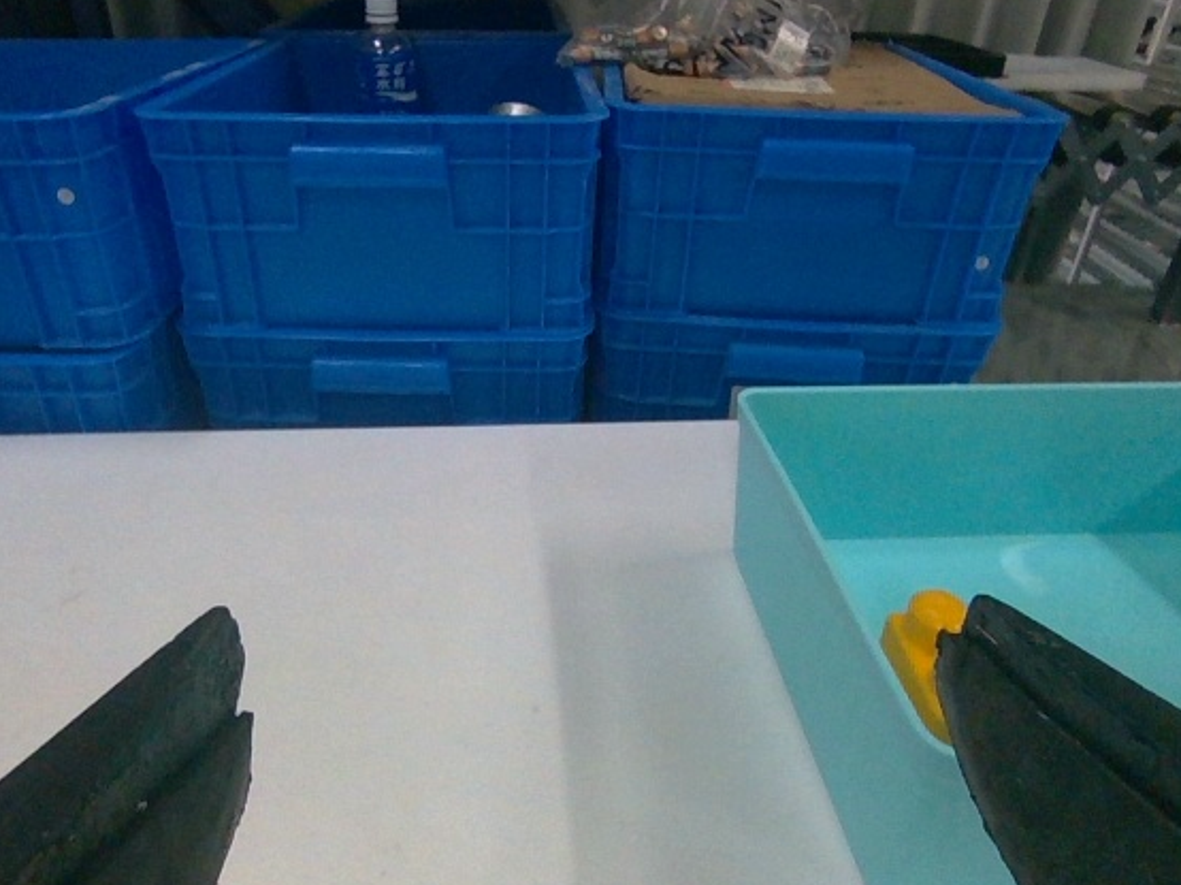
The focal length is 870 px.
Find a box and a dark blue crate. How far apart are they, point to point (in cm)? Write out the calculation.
Box: at (666, 369), depth ≈ 69.2 cm
Dark blue crate: at (742, 212), depth ≈ 62.6 cm
Offset across the image ≈ 12.0 cm
Depth offset = 69.2 - 62.6 = 6.6 cm
Straight-line distance = sqrt(offset across the image^2 + depth offset^2) = sqrt(12.0^2 + 6.6^2) = 13.7 cm
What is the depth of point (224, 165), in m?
0.57
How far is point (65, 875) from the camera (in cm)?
6.7
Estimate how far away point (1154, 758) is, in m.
0.07
